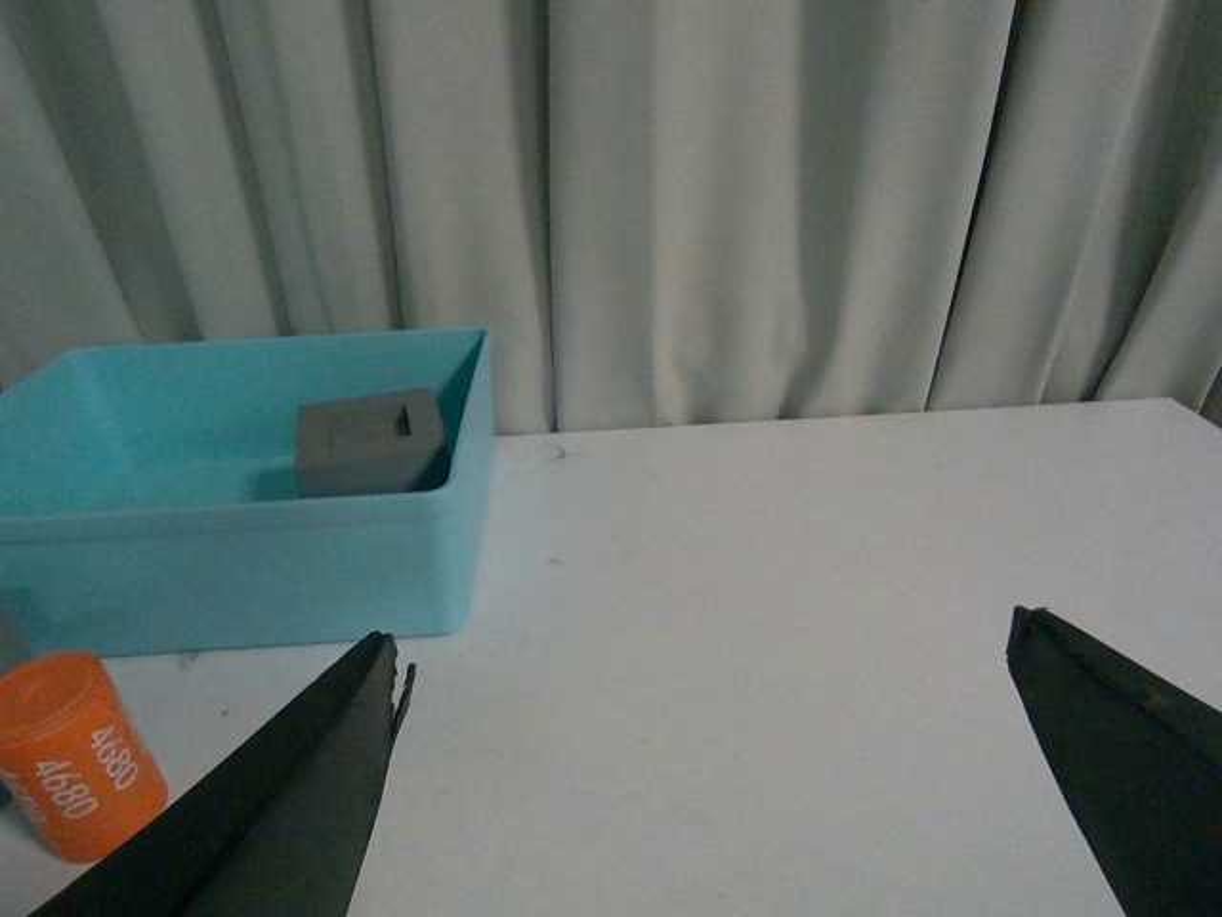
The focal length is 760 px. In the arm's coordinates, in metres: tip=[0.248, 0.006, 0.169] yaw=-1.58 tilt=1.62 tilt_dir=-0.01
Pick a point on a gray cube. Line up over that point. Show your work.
Gray cube: at (379, 444)
Where the gripper would land: below the picture
Offset right in the picture ≈ -0.156 m
Offset up in the picture ≈ 0.338 m
Picture right, in the arm's axes = (cos(yaw), sin(yaw)) = (cos(-1.58), sin(-1.58)) = (-0.009, -1.000)
Picture up, in the arm's axes = (-sin(yaw), cos(yaw)) = (1.000, -0.009)
Move = offset right × picture right + offset up × picture up = -0.156 × (-0.009, -1.000) + 0.338 × (1.000, -0.009) = (0.339, 0.153) m
New position = tip + move = (0.248, 0.006) + (0.339, 0.153) = (0.587, 0.159) m
Distance to move = √(0.339² + 0.153²) = 0.372 m
Lined up before the move (within 0.02 m)? 0.372 ≥ 0.02, so no
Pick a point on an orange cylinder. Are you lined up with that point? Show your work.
Orange cylinder: at (83, 774)
Where the gripper would land: below the picture
Offset right in the picture ≈ -0.226 m
Offset up in the picture ≈ 0.131 m
Picture right, in the arm's axes = (cos(yaw), sin(yaw)) = (cos(-1.58), sin(-1.58)) = (-0.009, -1.000)
Picture up, in the arm's axes = (-sin(yaw), cos(yaw)) = (1.000, -0.009)
Move = offset right × picture right + offset up × picture up = -0.226 × (-0.009, -1.000) + 0.131 × (1.000, -0.009) = (0.133, 0.225) m
New position = tip + move = (0.248, 0.006) + (0.133, 0.225) = (0.381, 0.231) m
Distance to move = √(0.133² + 0.225²) = 0.261 m
Lined up (within 0.02 m)? 0.261 ≥ 0.02, so no
